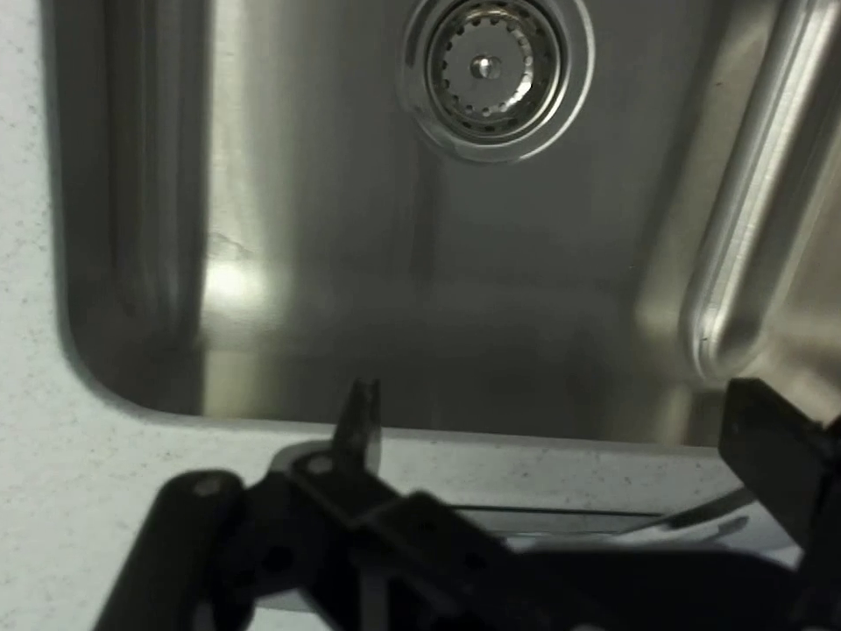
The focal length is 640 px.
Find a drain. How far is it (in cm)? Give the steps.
Location: (498, 53)
Edges: (401, 81), (589, 81)
Apparent size = 589 - 401 = 188 px
Real size ≈ 11.5 cm
Depth = focal length × real size / apparent size = 640 × 11.5 / 188 = 39.1 cm
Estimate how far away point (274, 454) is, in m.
0.286
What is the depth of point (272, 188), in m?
0.395
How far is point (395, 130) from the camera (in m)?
0.393
